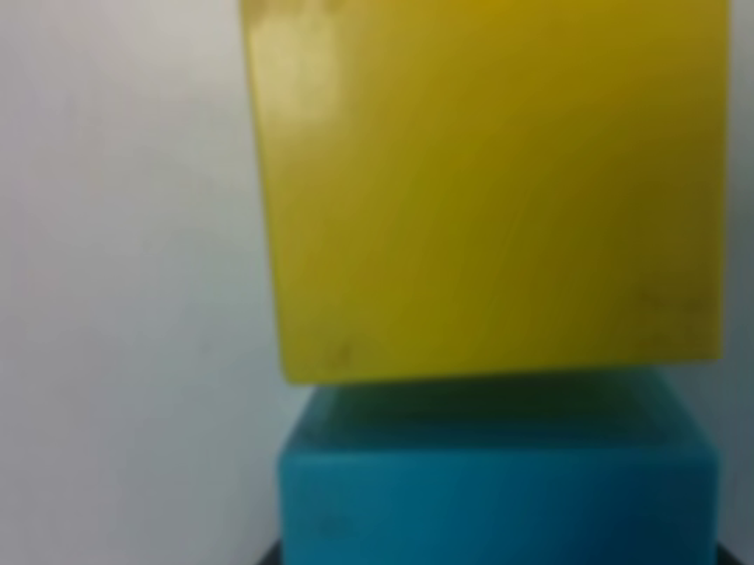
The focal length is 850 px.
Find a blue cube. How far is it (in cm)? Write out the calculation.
Position in the image: (498, 548)
Endpoints: (282, 520), (715, 520)
Span in the image = 715 − 282 = 433 px
Real span ≈ 4.2 cm
Distance from the camera = focal length × real span ÷ span in the image = 850 × 4.2 ÷ 433 = 8.2 cm
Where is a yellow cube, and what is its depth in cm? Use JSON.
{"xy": [491, 184], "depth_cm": 7.3}
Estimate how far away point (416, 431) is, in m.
0.086
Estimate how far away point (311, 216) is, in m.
0.074
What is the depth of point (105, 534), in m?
0.117
